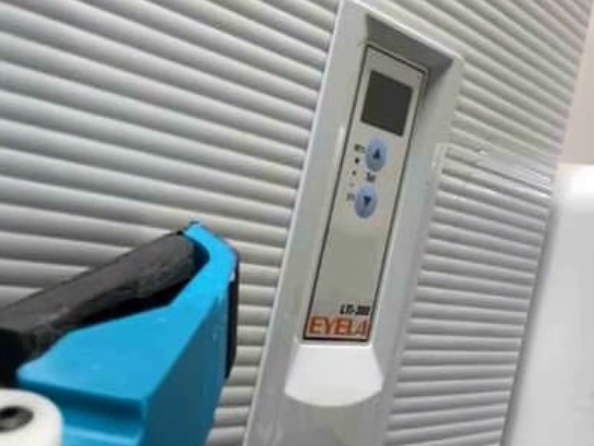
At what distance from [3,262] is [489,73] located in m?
0.209

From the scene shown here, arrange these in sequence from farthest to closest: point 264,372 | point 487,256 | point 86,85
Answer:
point 487,256, point 264,372, point 86,85

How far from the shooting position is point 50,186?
0.162m

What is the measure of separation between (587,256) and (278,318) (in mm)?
183

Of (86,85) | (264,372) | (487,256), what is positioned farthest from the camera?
(487,256)

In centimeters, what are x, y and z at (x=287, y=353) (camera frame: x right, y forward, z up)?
(-0.3, 23.1, -4.3)

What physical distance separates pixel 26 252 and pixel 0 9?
0.058 metres

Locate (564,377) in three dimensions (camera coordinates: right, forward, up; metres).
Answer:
(0.124, 0.340, -0.072)

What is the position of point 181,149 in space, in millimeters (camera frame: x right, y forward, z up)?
(-32, 186, 20)

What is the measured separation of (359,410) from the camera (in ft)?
0.855

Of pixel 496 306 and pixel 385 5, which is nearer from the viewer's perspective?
pixel 385 5

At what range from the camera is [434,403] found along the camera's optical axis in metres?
0.303

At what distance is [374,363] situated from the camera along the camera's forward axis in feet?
0.869

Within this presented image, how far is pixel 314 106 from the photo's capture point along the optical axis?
0.714 feet

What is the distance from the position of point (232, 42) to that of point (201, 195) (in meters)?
0.045

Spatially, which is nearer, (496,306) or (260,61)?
(260,61)

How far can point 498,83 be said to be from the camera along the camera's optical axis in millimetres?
292

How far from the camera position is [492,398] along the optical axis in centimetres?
33.7

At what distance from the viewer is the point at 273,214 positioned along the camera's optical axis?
0.215 metres

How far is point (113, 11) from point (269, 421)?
140 mm

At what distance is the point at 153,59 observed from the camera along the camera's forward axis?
17.4 cm

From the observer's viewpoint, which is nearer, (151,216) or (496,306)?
(151,216)

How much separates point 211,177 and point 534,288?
22.0 cm
